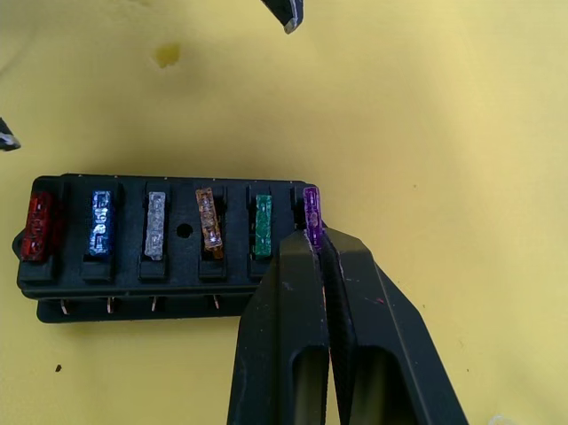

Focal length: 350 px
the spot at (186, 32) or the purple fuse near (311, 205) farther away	spot at (186, 32)
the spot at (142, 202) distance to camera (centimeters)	11.0
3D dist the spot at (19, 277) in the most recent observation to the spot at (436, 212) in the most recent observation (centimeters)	14.9
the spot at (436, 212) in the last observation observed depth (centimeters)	14.9
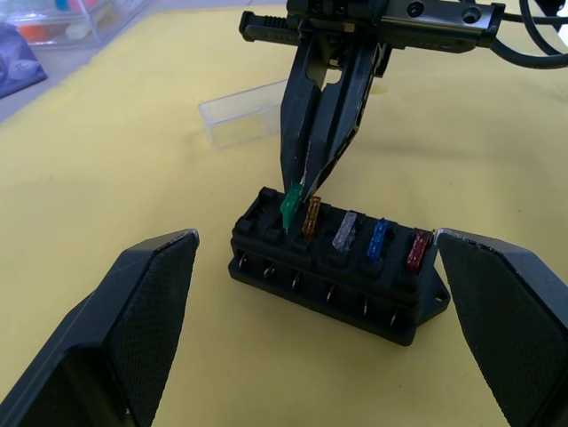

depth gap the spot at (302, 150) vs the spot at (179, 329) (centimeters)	7.1
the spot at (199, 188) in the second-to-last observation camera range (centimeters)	11.3
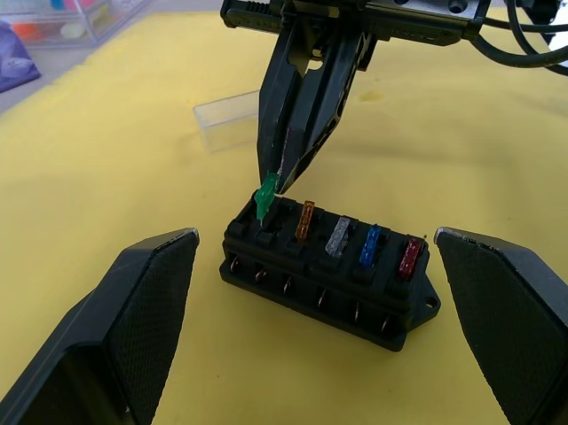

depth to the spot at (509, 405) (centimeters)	6.9
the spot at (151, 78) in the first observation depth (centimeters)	14.4
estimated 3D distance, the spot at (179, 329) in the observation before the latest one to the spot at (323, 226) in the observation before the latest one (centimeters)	9.2
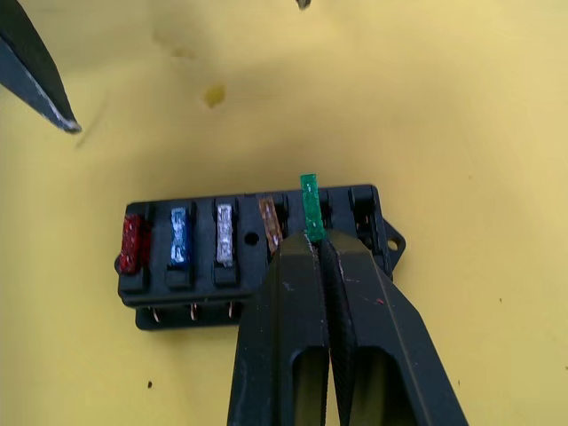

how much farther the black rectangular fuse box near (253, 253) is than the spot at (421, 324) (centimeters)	5.4
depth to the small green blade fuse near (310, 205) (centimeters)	10.3
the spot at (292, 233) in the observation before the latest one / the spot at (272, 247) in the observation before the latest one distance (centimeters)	1.2
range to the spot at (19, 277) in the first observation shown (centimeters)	9.4
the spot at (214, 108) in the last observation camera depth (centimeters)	16.6
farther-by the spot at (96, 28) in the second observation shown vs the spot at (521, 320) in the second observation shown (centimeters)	40.3
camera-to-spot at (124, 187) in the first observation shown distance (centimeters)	11.1
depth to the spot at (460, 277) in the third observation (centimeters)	9.0
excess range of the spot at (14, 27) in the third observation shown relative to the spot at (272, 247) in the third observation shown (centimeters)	31.8
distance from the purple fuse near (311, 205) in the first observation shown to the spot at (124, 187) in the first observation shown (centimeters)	5.9
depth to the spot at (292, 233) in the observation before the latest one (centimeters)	16.8
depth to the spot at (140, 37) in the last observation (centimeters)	18.2
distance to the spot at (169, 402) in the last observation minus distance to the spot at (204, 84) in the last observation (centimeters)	-4.8
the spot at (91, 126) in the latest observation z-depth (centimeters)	16.4
